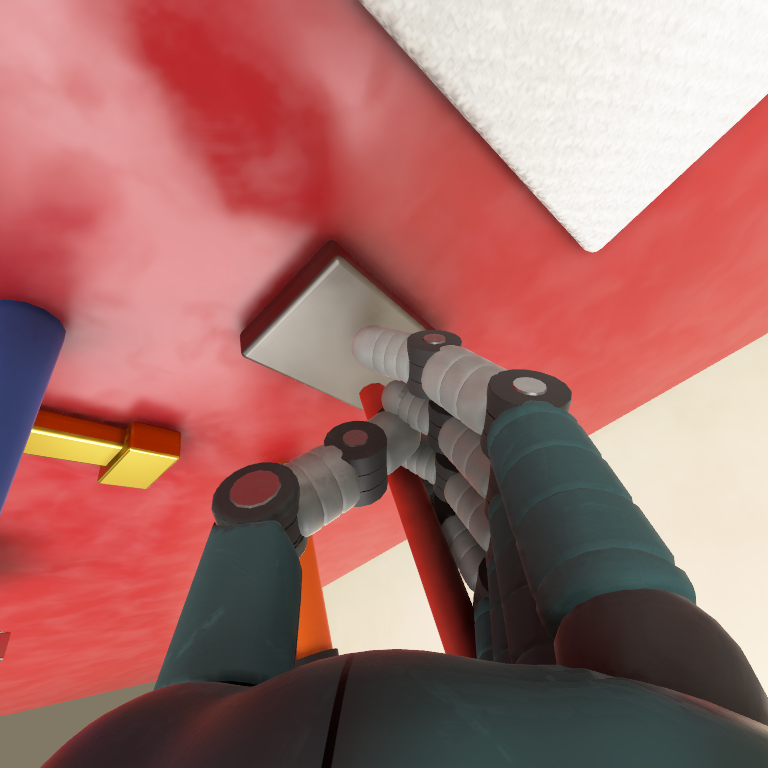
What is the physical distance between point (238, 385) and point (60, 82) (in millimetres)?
140

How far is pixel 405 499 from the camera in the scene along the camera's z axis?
14.0 cm

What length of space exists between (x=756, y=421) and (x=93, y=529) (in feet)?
2.536

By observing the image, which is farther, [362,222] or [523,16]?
[362,222]

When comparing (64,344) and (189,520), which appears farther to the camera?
(189,520)

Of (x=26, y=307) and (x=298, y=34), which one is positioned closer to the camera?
(x=298, y=34)

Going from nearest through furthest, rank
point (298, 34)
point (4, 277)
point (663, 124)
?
1. point (298, 34)
2. point (4, 277)
3. point (663, 124)

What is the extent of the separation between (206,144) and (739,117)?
23.0cm

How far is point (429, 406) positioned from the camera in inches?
4.64

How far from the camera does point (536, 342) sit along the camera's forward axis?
271 millimetres

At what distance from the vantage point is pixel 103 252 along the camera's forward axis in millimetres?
140

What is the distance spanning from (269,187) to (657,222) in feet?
0.727

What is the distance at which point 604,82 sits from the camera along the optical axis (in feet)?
0.447

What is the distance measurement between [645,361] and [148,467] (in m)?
0.420

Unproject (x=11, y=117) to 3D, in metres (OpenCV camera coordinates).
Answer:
(-0.109, -0.078, 0.106)

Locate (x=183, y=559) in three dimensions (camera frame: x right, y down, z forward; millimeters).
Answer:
(-206, 180, 372)

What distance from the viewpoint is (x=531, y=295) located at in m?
0.231

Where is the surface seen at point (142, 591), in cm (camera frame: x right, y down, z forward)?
(-26.9, 23.1, 40.3)

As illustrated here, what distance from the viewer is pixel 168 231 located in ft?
0.462

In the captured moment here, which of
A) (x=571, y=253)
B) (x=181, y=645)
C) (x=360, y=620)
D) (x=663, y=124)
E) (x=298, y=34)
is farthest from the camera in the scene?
(x=360, y=620)

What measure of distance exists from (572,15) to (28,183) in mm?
186

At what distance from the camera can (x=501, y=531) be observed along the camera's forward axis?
80mm

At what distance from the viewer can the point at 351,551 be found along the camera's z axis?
52.5 cm
